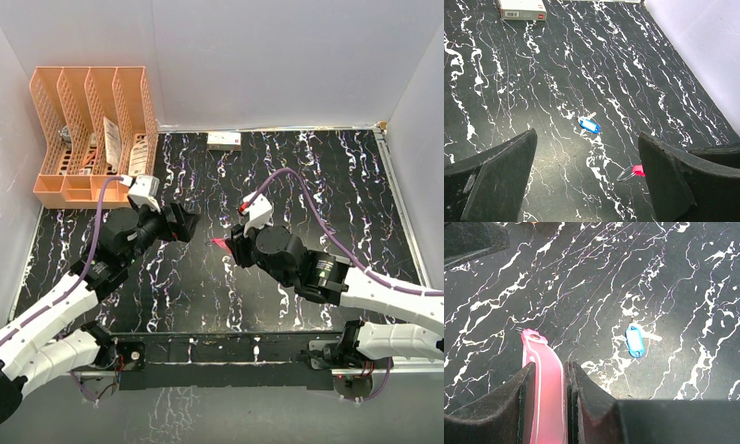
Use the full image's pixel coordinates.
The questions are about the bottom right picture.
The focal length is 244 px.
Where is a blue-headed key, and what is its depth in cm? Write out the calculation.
Position in the image: (634, 340)
Edges: (633, 323), (636, 358)
Size in the image = √((636 − 633)² + (358 − 323)²) = 35 px
Real size ≈ 5.5 cm
Distance = focal length × real size ÷ size in the image = 244 × 5.5 ÷ 35 = 38.3 cm
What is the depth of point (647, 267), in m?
0.408
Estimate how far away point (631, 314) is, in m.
0.383
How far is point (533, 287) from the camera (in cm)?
41.5
